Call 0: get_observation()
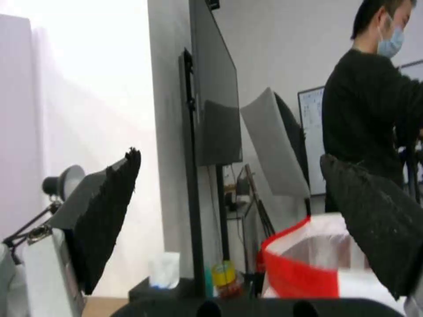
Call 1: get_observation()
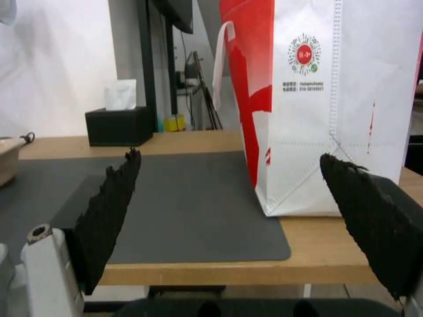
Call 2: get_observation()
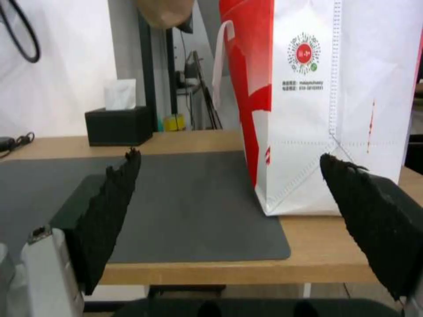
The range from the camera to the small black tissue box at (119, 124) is 755 mm.
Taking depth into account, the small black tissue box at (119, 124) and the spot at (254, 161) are 557 mm apart.
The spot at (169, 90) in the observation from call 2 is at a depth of 1488 mm.
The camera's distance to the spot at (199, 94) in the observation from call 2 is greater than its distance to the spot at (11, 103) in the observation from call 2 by 1872 mm.
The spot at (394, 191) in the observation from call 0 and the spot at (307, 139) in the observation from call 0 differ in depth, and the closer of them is the spot at (394, 191) in the observation from call 0.
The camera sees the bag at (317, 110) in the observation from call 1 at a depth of 324 mm.
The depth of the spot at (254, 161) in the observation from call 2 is 378 mm.
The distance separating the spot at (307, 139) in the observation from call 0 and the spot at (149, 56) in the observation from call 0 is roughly 2143 mm.
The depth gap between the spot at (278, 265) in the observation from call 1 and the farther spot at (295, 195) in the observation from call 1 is 55 mm.
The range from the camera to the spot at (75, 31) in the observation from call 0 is 1036 mm.
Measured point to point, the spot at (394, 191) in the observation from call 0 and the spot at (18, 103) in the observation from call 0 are 1393 mm apart.
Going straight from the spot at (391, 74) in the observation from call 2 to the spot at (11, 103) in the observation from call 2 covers 1319 mm.
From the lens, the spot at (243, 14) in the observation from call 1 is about 356 mm away.
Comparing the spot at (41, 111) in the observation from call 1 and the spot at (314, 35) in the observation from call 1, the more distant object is the spot at (41, 111) in the observation from call 1.
